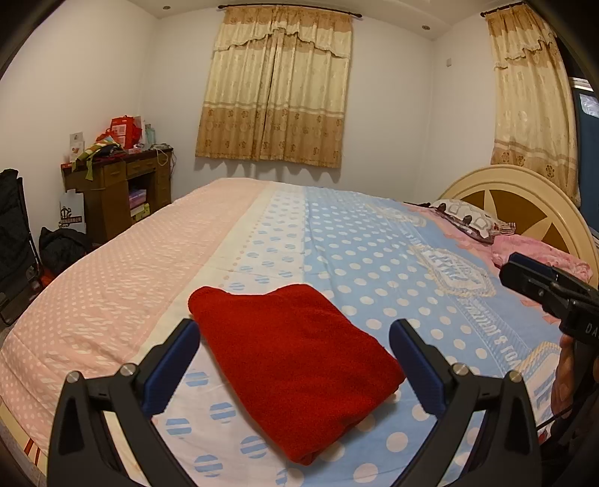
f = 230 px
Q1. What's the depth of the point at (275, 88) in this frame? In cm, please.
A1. 181.8 centimeters

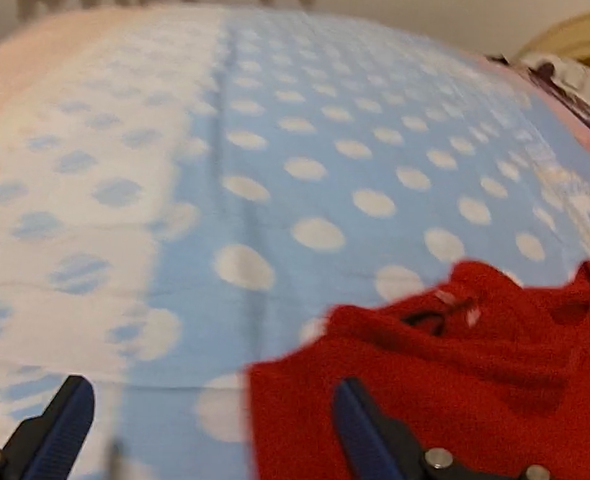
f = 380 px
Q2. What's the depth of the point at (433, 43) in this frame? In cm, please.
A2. 98.9 centimeters

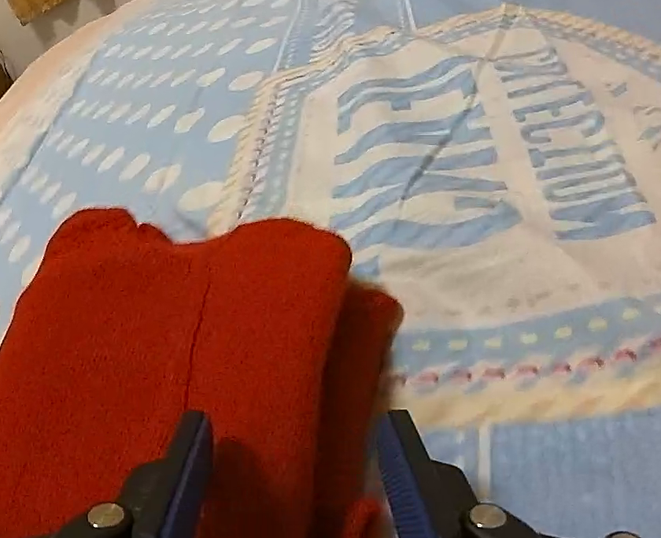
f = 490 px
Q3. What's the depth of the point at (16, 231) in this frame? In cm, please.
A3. 41.0 centimeters

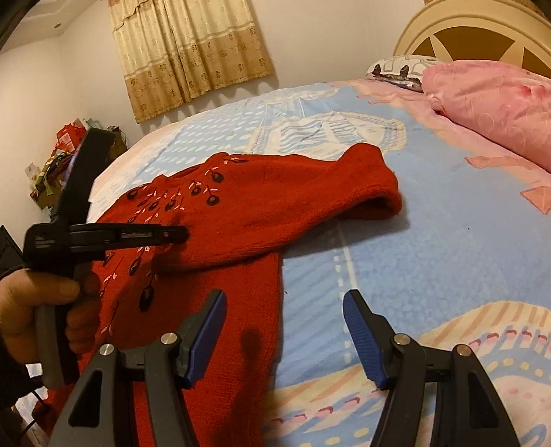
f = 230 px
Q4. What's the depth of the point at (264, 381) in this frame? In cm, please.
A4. 10.1 centimeters

